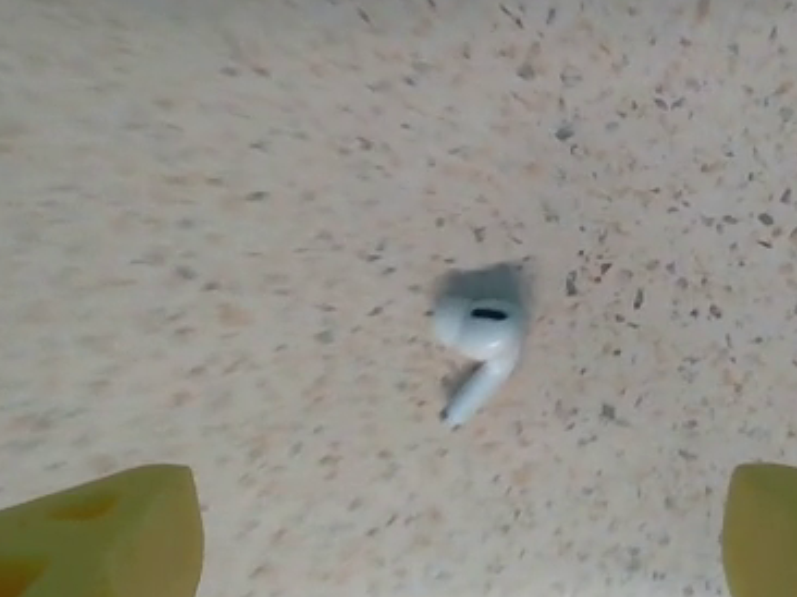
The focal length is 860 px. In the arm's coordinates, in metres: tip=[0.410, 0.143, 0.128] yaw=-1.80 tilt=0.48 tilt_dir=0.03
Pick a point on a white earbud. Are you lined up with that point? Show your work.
White earbud: pixel (484, 327)
Spot straight below the gripper: (517, 342)
Gap right in the image: about -0.007 m
Gap up in the image: about 0.004 m
Image right, in the arm's axes = (cos(yaw), sin(yaw)) = (cos(-1.80), sin(-1.80)) = (-0.227, -0.974)
Image up, in the arm's axes = (-sin(yaw), cos(yaw)) = (0.974, -0.227)
Move = gap right * image right + gap up * image up = -0.007 * (-0.227, -0.974) + 0.004 * (0.974, -0.227) = (0.005, 0.006) m
New position = tip + move = (0.410, 0.143) + (0.005, 0.006) = (0.415, 0.149) m
Length of the move = sqrt(0.005^2 + 0.006^2) = 0.008 m
Lined up (within 0.02 m)? 0.008 < 0.02, so yes
